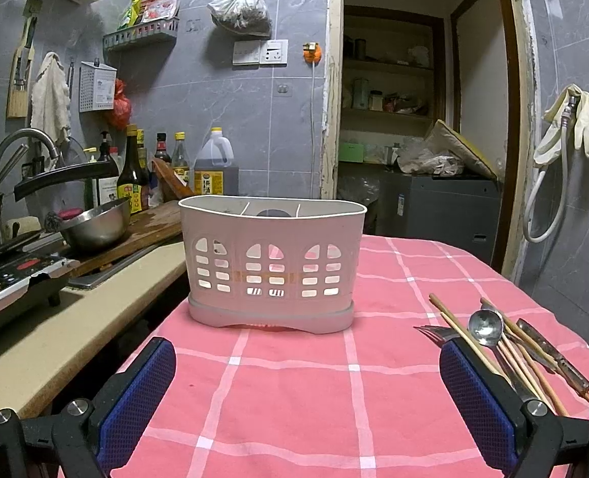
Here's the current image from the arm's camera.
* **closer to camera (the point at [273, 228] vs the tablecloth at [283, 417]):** tablecloth at [283, 417]
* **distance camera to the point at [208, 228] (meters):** 0.292
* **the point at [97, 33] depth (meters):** 0.724
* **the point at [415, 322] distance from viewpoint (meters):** 0.334
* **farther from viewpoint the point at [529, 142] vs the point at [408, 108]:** point at [408, 108]
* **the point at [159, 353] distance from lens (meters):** 0.096
